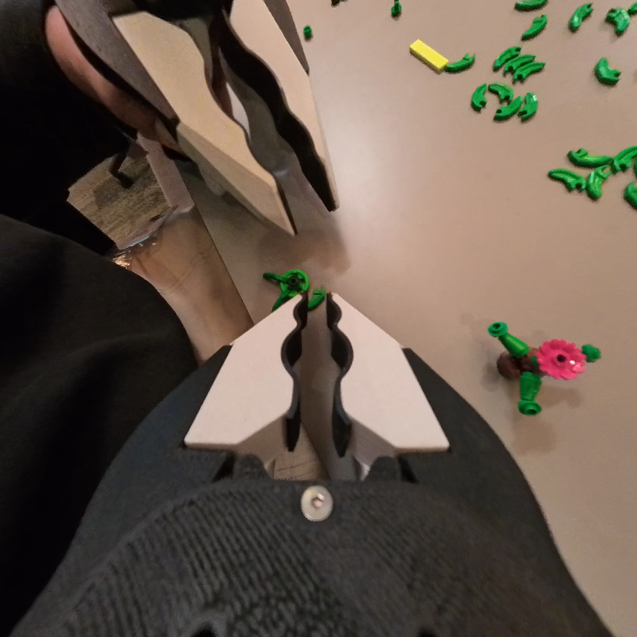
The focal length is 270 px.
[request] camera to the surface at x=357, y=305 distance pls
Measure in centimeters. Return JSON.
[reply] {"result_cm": 16.1}
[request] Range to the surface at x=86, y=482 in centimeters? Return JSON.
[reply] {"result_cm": 12.5}
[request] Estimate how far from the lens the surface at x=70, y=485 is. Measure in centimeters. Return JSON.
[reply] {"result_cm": 12.1}
